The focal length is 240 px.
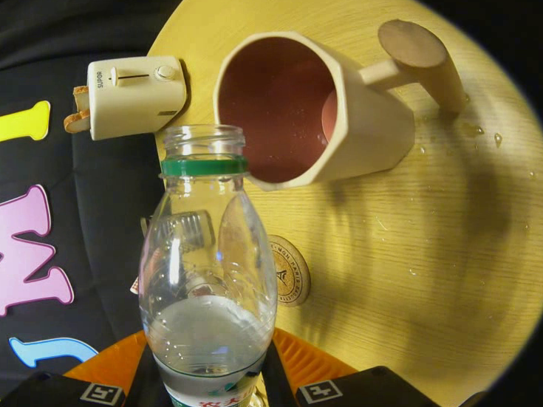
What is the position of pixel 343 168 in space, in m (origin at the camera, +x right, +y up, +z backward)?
(0.031, 0.017, -0.099)

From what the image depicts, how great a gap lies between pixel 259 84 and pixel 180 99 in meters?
0.277

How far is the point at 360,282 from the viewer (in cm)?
18.2

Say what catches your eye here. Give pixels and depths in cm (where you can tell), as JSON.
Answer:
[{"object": "round wooden table", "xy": [422, 251], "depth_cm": 13.6}, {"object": "small cream toaster", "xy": [134, 95], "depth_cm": 28.6}, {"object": "clear plastic bottle", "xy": [208, 266]}, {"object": "cream cup", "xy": [318, 114], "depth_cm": 16.8}, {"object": "round brown coaster", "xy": [289, 270], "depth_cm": 25.1}]

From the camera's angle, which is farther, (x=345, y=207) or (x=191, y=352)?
(x=345, y=207)

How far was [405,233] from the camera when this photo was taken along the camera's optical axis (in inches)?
5.77

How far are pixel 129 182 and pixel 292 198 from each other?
1.688 feet

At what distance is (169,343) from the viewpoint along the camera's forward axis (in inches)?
2.89

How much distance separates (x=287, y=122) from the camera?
15.5cm

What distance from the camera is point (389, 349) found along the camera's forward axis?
151 millimetres

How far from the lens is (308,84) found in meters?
0.143

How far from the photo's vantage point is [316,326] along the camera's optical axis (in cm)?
23.0

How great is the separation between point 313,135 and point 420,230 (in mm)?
104

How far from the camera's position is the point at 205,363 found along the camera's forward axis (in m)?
0.074

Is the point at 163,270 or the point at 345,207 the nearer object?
the point at 163,270

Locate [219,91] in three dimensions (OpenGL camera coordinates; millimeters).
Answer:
(-25, 73, -121)

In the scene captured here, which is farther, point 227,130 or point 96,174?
point 96,174

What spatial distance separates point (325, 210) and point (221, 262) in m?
0.143
